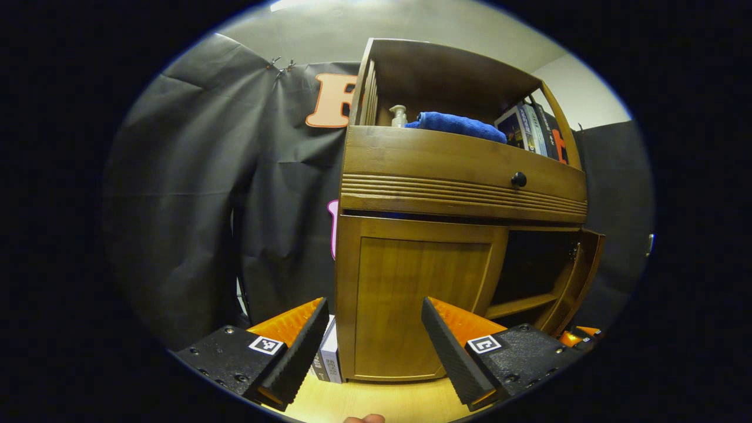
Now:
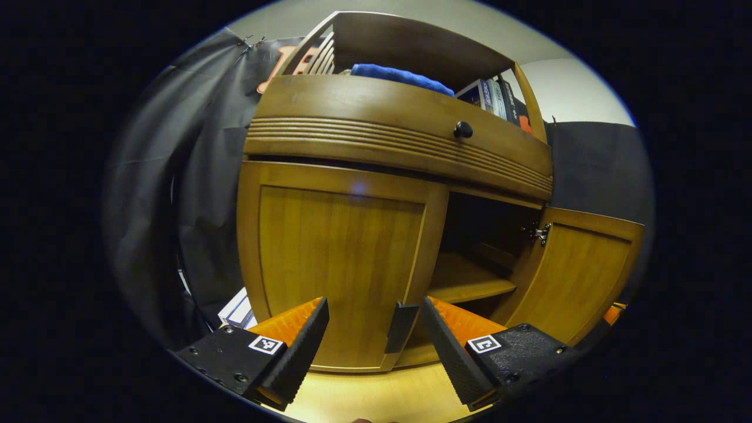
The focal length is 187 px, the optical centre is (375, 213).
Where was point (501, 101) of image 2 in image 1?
[538, 127]
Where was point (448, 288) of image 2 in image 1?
[503, 304]
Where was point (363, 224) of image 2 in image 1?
[445, 264]
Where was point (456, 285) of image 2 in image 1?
[510, 301]
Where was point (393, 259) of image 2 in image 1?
[466, 288]
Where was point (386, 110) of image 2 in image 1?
[457, 166]
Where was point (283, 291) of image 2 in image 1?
[373, 320]
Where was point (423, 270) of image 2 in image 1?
[487, 294]
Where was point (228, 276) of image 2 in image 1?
[289, 300]
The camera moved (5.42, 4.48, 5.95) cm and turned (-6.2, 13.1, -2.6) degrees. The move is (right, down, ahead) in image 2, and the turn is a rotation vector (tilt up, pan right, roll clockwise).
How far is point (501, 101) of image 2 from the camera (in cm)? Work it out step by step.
In image 1: (538, 127)
Lens distortion: too large to triangulate
Estimated depth ~ 33.7 cm
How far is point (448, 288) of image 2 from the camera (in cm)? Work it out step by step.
In image 1: (503, 304)
Lens distortion: too large to triangulate
Estimated depth ~ 32.8 cm
